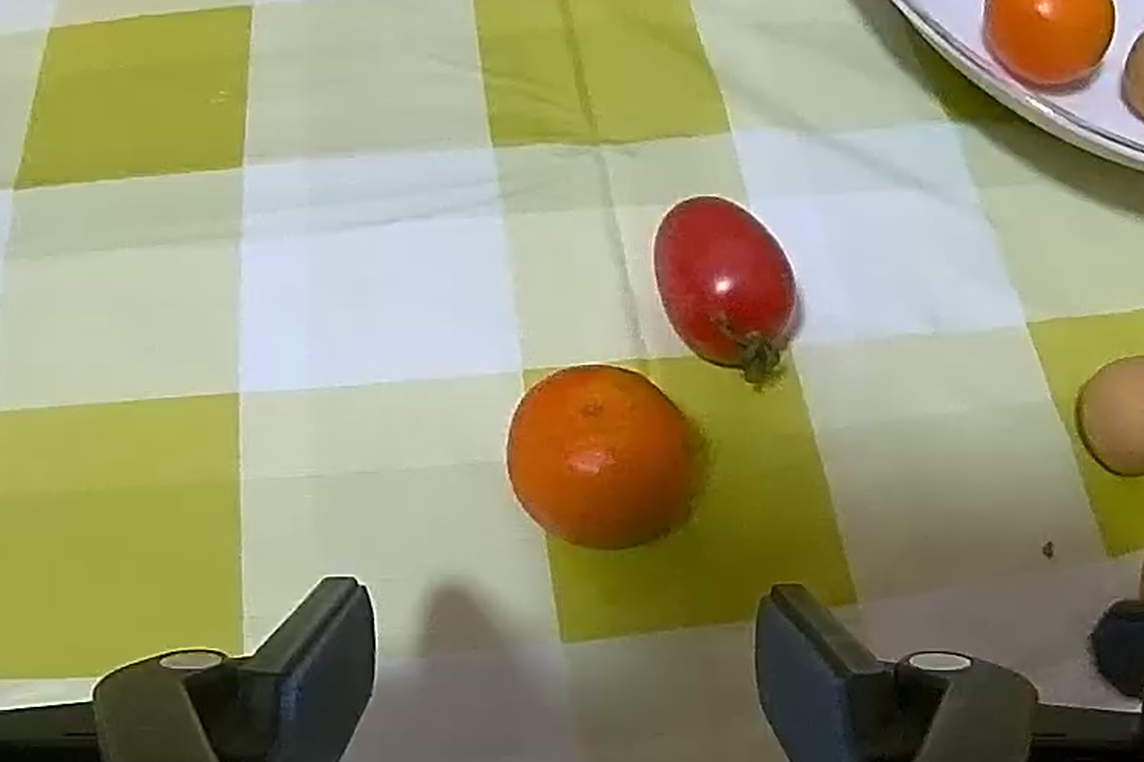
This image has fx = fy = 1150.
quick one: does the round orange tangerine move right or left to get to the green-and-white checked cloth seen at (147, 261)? Left
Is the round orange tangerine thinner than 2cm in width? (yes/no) No
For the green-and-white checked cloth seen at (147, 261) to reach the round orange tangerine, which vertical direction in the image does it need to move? Down
